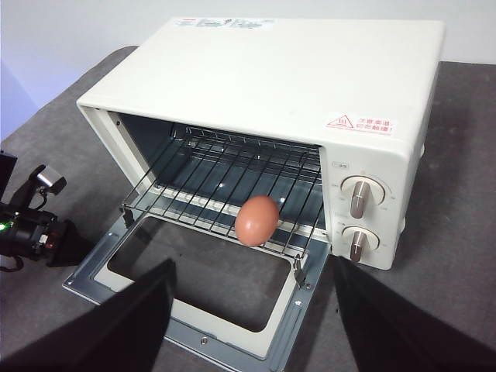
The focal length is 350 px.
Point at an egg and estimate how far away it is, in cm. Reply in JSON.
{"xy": [257, 218], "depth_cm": 37.1}
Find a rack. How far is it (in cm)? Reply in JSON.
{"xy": [202, 174], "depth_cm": 55.2}
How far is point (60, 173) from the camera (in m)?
0.650
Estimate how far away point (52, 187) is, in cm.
45.0
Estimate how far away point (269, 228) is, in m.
0.374
